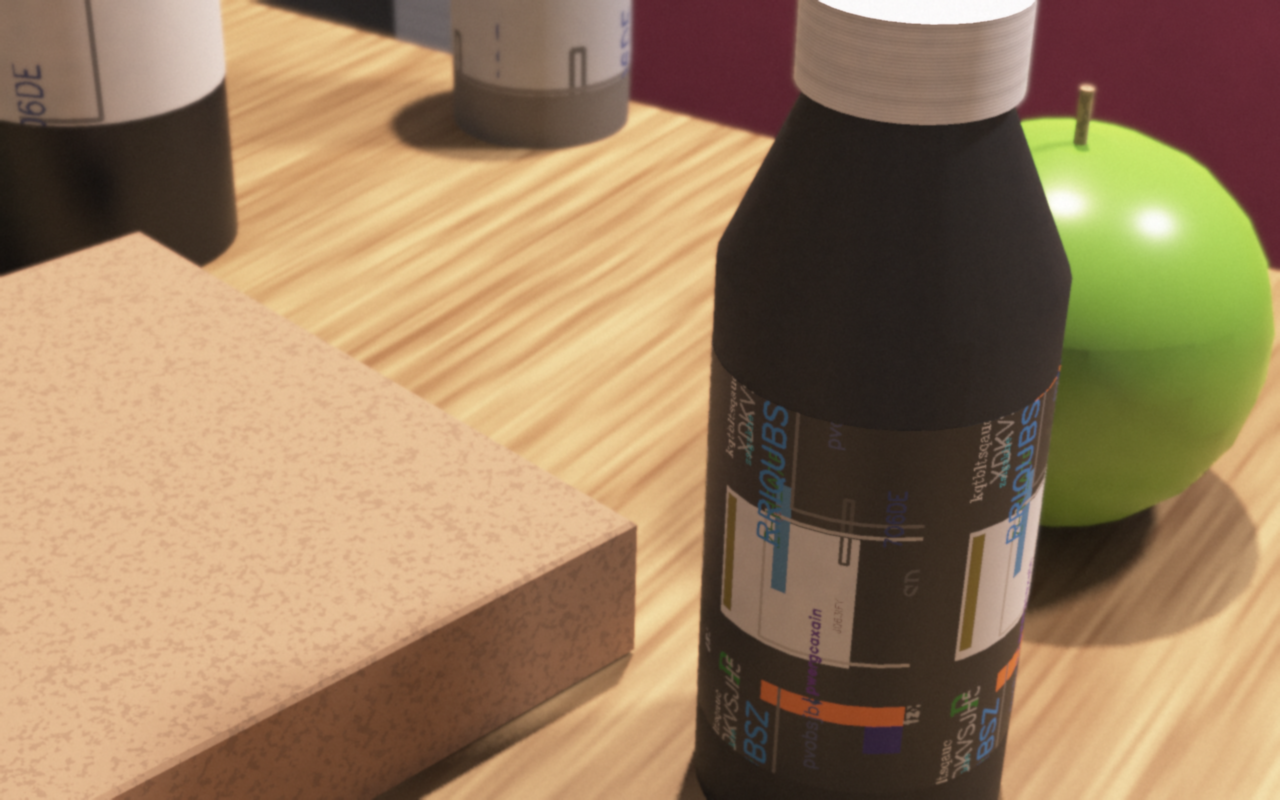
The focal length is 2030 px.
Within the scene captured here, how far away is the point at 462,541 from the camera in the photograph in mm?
324

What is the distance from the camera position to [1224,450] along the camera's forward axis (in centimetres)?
36.2

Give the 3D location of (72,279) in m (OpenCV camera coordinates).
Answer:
(-0.112, -0.024, 0.401)

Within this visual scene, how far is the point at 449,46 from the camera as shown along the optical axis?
9.967 ft

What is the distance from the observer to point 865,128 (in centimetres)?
25.3

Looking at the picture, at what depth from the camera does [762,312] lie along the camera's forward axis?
26.2 cm

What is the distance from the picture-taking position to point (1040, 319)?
0.858 ft

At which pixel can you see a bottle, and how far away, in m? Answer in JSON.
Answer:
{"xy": [879, 415], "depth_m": 0.260}

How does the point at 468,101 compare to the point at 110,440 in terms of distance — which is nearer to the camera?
the point at 110,440

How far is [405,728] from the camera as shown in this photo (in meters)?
0.309

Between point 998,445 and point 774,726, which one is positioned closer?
point 998,445

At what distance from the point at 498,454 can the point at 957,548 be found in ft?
0.332

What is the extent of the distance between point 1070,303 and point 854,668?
0.289ft

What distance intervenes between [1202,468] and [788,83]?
1.998 feet

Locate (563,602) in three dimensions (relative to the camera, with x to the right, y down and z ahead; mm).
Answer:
(-12, 32, 325)

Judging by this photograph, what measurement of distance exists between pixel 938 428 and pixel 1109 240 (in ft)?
0.303

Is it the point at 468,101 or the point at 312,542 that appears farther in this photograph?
the point at 468,101

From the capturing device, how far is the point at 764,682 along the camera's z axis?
289 millimetres
